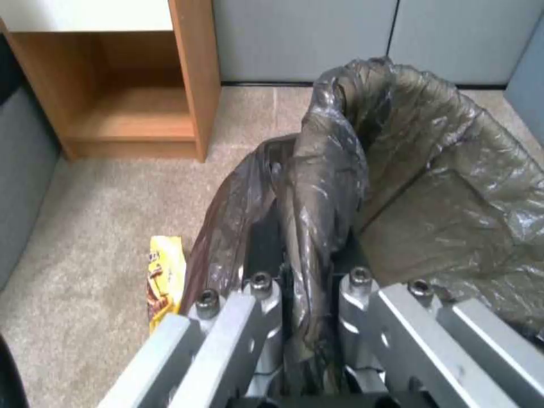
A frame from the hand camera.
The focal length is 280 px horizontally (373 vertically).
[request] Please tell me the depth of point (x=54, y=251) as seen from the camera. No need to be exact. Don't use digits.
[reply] Sixty-four centimetres
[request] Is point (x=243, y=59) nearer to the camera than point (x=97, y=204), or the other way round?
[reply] Point (x=97, y=204)
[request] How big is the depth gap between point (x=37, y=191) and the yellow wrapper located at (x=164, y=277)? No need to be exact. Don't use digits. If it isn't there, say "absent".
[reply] Twelve centimetres
